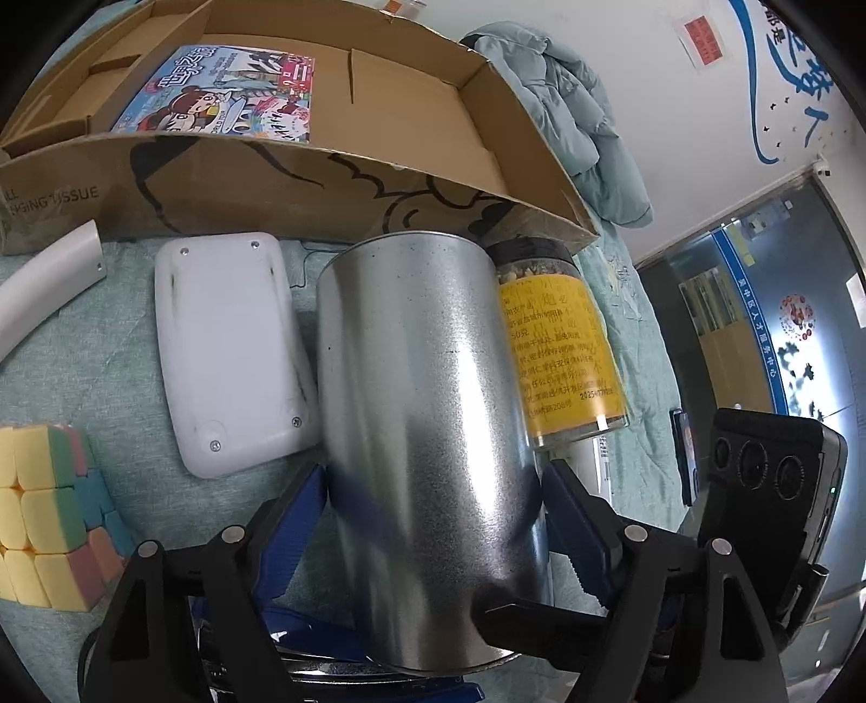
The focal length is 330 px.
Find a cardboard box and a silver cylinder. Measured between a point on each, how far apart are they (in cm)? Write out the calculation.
Cardboard box: at (422, 138), depth ≈ 26.2 cm
Silver cylinder: at (434, 486), depth ≈ 9.4 cm
Offset across the image ≈ 26.2 cm
Depth offset = 26.2 − 9.4 = 16.8 cm
Straight-line distance = √(offset across the image² + depth offset²) = √(26.2² + 16.8²) = 31.1 cm
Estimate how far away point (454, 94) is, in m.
0.343
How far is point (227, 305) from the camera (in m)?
0.120
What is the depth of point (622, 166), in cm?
43.6
